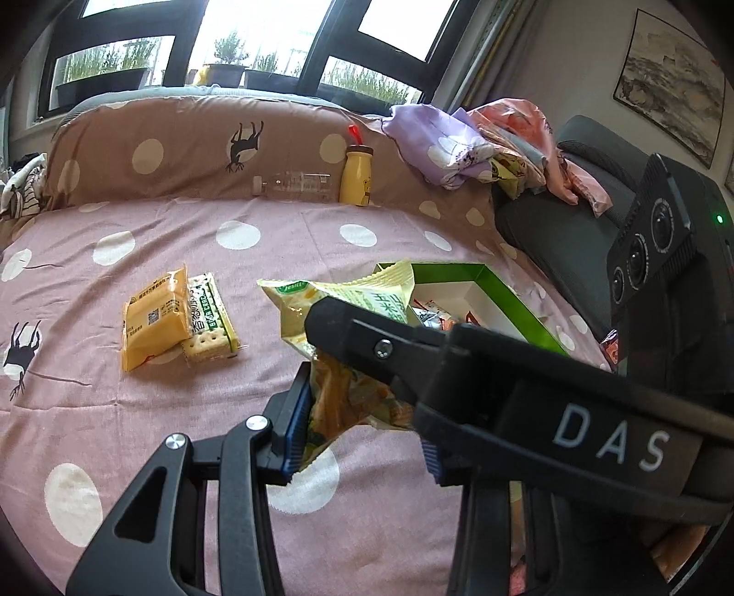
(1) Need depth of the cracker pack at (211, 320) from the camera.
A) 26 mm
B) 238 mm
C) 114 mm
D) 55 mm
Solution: B
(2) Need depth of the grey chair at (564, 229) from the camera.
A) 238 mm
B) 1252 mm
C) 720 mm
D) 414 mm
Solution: C
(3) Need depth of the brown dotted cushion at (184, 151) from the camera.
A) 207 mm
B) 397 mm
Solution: B
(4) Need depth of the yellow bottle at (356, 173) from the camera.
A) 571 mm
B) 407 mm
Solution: A
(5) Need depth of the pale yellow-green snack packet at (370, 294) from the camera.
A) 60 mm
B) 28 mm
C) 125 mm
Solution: C
